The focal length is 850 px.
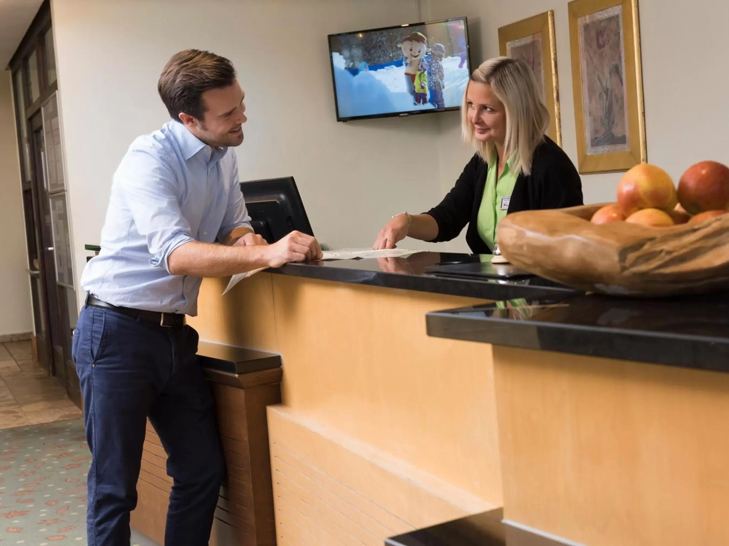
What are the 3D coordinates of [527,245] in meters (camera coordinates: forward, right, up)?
(1.19, 0.23, 0.04)

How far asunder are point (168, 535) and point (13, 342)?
8.00m

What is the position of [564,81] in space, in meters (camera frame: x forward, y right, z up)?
(4.96, 1.18, 1.13)

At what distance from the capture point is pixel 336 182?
20.2 ft

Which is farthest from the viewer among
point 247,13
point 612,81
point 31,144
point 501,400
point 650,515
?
point 31,144

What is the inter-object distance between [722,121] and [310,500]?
111 inches

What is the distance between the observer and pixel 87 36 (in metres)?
5.37

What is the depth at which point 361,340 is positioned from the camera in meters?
1.93

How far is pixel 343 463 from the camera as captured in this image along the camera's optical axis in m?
1.98

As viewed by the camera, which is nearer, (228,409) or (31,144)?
(228,409)

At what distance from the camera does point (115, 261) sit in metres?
2.40

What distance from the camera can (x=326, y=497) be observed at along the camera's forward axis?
6.84ft

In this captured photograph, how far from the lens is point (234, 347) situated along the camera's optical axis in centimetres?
266

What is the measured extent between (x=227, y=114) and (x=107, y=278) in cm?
57

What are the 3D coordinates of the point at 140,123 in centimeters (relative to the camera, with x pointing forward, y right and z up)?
(547, -144, 96)

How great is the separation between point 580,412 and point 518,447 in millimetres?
130

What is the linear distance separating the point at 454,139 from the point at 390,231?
3628mm

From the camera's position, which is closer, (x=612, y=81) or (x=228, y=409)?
(x=228, y=409)

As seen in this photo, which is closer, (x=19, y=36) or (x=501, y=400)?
(x=501, y=400)

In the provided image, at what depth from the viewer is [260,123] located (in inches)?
231

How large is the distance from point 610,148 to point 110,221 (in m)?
3.05

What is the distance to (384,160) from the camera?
6.27 meters

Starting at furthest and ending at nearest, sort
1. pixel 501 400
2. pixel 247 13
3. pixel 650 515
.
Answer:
pixel 247 13 > pixel 501 400 > pixel 650 515
